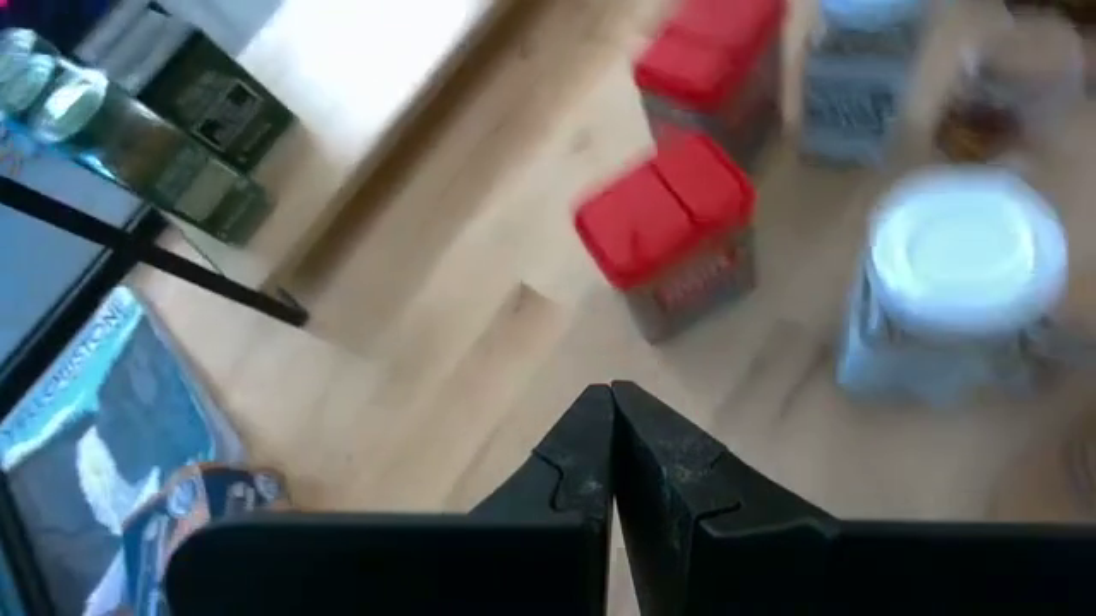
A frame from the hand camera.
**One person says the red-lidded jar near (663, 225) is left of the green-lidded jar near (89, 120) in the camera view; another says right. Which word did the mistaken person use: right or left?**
Left

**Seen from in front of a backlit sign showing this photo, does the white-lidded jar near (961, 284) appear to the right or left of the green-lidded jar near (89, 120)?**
Right

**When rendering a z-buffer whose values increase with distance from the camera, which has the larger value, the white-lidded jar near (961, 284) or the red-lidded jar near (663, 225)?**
The red-lidded jar

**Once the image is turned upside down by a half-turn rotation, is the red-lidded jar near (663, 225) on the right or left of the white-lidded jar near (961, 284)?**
Right

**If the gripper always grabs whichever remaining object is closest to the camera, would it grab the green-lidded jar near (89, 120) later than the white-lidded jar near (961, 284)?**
Yes

